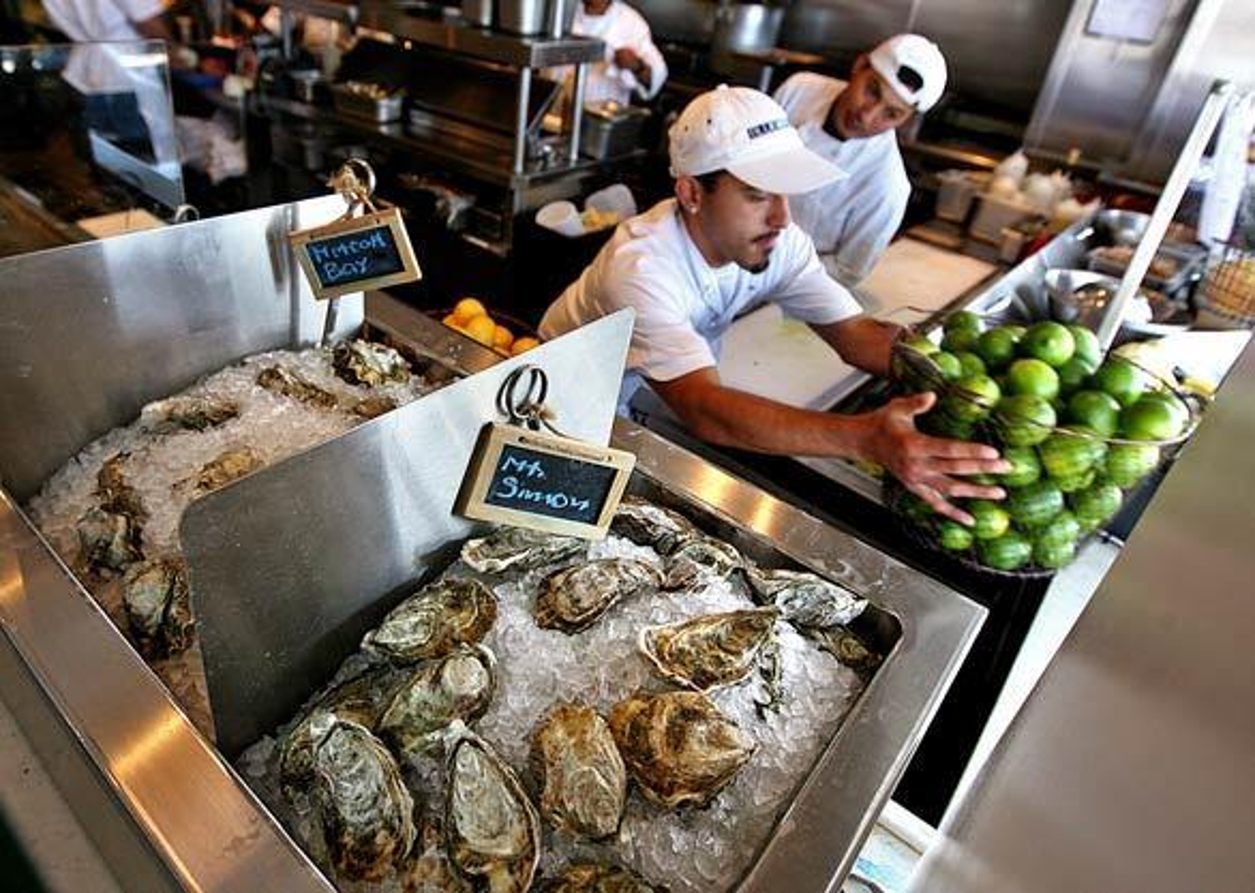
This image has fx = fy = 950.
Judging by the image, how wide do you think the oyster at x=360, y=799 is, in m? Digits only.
0.064
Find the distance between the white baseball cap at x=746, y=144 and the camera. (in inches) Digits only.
51.3
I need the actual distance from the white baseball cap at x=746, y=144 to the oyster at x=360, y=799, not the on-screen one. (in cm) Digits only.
97.7
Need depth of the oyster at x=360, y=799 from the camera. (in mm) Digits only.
675
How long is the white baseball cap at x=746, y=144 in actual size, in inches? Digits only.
9.4
